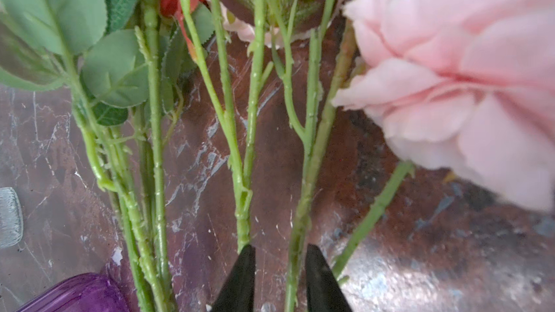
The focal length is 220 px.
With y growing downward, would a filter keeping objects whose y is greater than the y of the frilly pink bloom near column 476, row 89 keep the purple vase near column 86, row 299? yes
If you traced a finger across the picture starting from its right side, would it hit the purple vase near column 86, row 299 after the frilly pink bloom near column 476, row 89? yes
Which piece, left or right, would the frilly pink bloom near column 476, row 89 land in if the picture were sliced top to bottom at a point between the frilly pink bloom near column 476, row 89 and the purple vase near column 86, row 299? right
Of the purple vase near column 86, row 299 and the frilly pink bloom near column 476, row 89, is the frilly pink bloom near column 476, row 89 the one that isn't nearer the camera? no
